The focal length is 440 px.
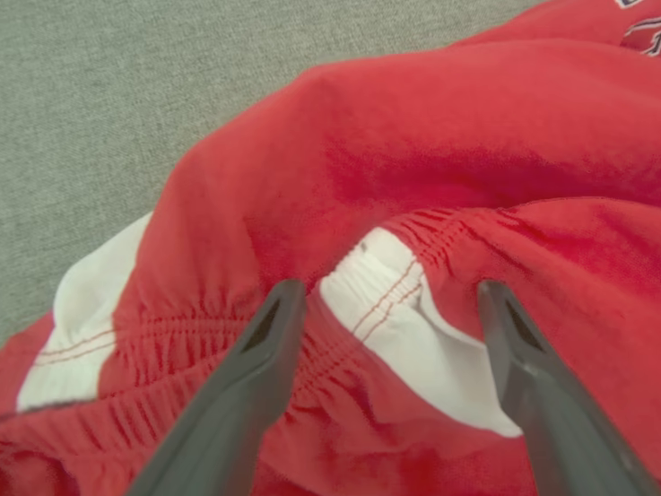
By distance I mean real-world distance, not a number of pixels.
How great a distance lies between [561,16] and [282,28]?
0.325 feet

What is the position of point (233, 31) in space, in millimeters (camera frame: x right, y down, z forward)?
(-36, -81, 168)

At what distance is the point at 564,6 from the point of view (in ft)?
0.417

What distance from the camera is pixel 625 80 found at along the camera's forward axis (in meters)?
0.109

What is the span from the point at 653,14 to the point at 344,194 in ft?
0.357

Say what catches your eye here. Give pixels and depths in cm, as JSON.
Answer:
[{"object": "elastic waistband", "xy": [376, 283], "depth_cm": 10.2}]

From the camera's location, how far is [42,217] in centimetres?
14.6

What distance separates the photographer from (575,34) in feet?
0.402

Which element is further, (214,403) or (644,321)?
(644,321)

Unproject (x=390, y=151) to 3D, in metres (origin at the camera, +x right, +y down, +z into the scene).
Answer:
(0.015, -0.023, 0.105)

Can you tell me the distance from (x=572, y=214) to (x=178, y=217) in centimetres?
9.2

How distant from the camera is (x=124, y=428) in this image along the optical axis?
105 mm

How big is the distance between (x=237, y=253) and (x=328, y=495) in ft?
0.211

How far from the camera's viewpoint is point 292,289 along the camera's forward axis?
0.100 meters

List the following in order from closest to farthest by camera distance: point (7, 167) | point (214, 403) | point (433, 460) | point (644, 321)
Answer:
point (214, 403) → point (644, 321) → point (433, 460) → point (7, 167)

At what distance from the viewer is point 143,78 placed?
16.1 cm

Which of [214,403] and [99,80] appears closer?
[214,403]

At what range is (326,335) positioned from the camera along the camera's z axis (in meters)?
0.105
